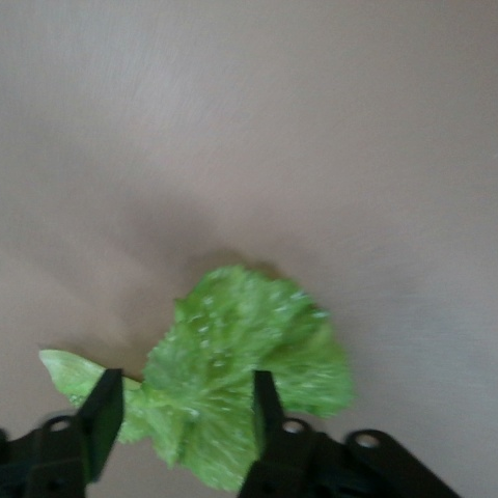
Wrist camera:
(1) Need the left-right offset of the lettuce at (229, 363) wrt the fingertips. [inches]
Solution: From here, 0.8 in right.
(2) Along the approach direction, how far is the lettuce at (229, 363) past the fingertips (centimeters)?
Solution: The lettuce at (229, 363) is 5.0 cm ahead.
